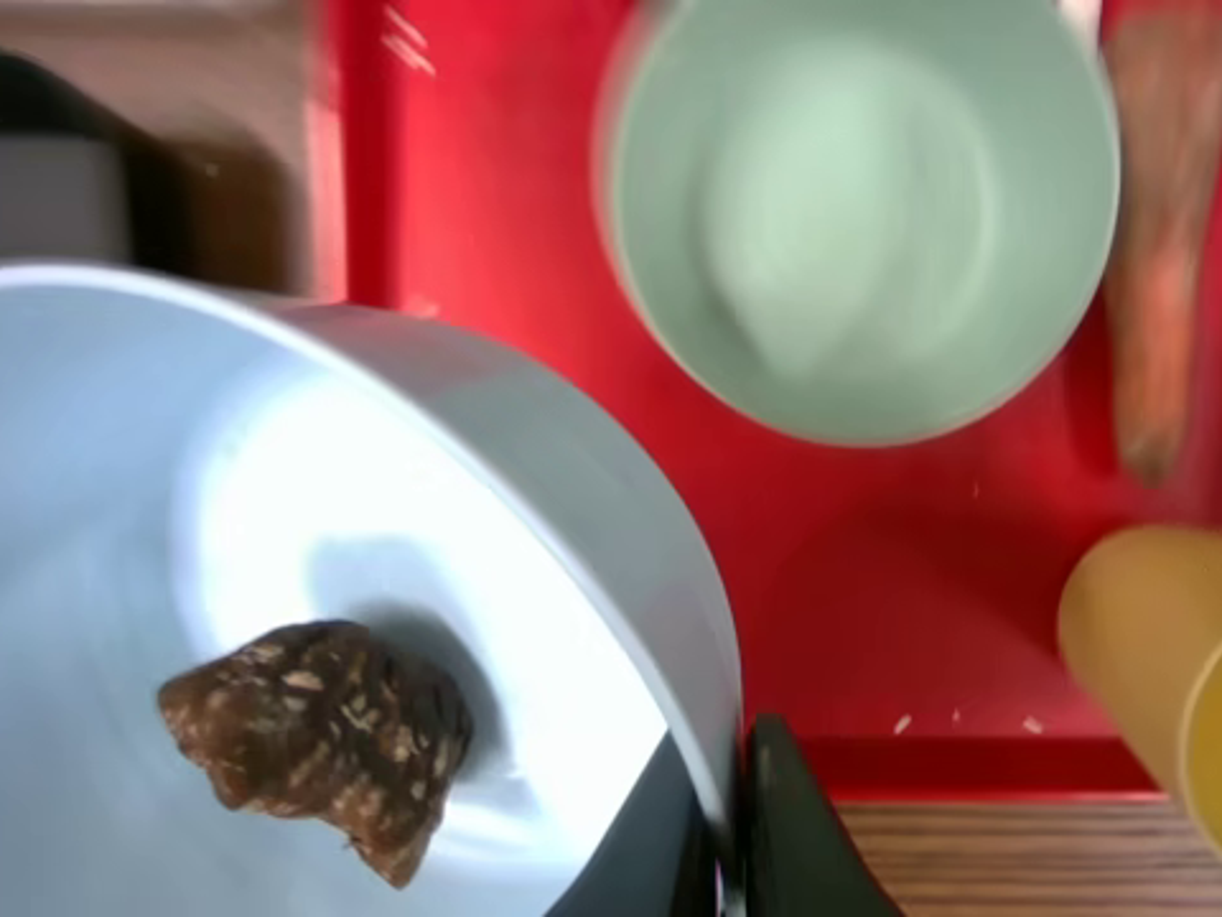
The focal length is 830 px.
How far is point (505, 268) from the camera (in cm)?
23.0
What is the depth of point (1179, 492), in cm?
25.0
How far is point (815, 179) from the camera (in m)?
0.229
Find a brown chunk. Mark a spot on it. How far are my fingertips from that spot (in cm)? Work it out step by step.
Where the fingertips would meet: pixel (727, 753), depth ≈ 9.5 cm
Brown chunk: pixel (319, 722), depth ≈ 11.9 cm
Ahead = object depth − fingertip depth = 11.9 − 9.5 = 2.4 cm
Right of the fingertips ≈ -6.0 cm
Down from the fingertips ≈ 0.4 cm
Distance = √(ahead² + right² + down²) = √(2.4² + (-6.0)² + 0.4²) = 6.5 cm
